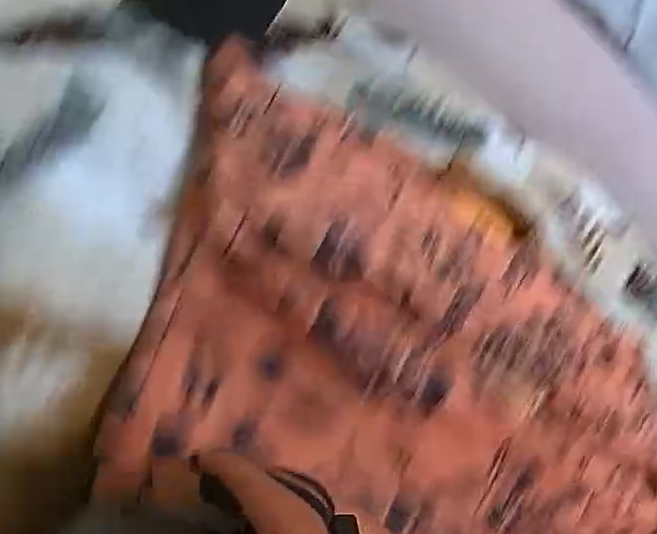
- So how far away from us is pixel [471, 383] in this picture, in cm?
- Around 33.9 cm
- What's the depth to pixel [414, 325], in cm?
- Around 33.3 cm
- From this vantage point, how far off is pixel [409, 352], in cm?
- Around 31.6 cm
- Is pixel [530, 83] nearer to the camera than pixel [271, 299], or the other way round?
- Pixel [271, 299]
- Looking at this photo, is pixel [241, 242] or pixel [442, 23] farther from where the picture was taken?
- Pixel [442, 23]
